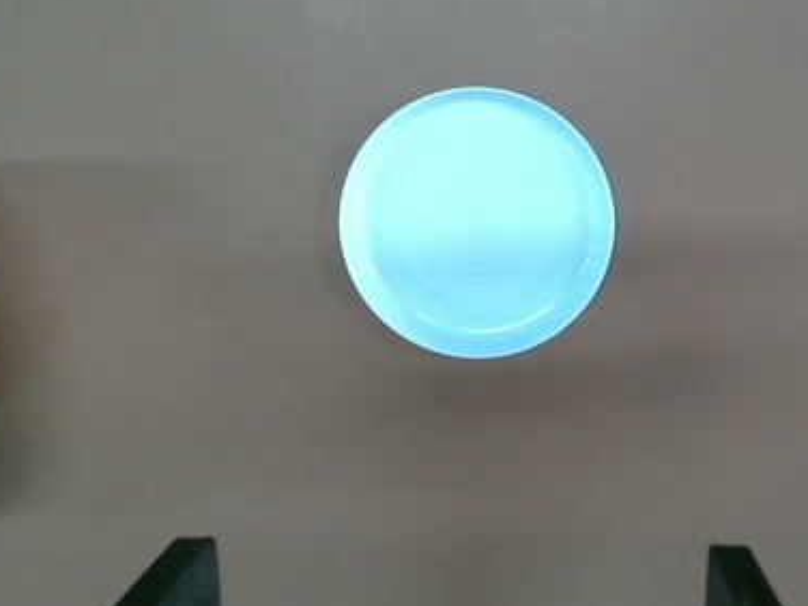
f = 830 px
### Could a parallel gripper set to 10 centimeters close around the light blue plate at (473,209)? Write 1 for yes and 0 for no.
0

